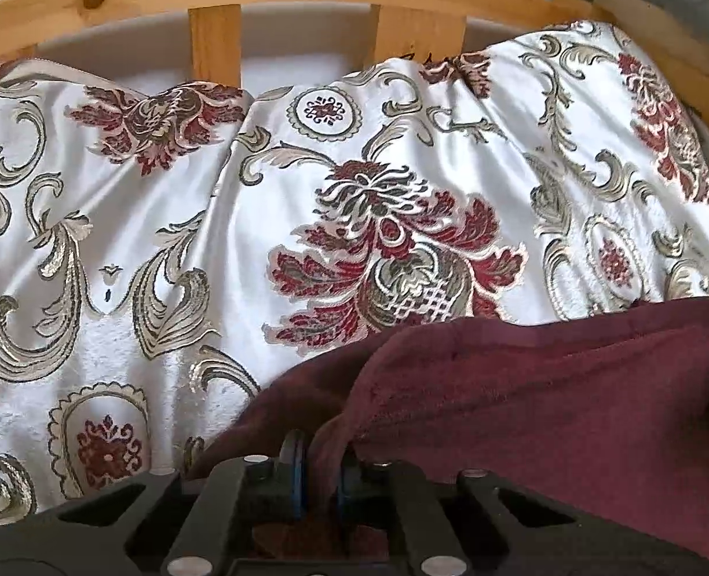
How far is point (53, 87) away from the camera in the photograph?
0.874 feet

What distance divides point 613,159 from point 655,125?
0.094 meters

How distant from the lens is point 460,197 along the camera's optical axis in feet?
0.936

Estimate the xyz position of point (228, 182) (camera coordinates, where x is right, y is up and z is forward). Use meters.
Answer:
(-0.083, 0.073, 0.279)

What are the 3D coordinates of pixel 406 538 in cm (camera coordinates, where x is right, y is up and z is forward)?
(1.0, -4.2, 6.5)

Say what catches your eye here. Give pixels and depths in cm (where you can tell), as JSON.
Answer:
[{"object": "bed cover", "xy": [138, 228], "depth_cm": 24.3}, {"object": "cloth", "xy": [573, 403]}]

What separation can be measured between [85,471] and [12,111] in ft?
0.921

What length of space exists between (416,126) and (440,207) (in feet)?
0.341

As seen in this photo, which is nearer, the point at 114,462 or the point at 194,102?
the point at 114,462

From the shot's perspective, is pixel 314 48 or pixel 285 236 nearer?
pixel 285 236

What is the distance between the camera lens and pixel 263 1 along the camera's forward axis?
33.2 centimetres

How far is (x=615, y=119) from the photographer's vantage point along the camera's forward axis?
34.8 cm

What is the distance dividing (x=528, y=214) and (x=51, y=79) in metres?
0.395

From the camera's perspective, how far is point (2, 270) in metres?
0.201

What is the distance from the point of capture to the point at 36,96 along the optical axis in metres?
0.251

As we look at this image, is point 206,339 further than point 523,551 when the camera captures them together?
Yes

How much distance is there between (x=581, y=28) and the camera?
383mm

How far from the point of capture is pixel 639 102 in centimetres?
35.2
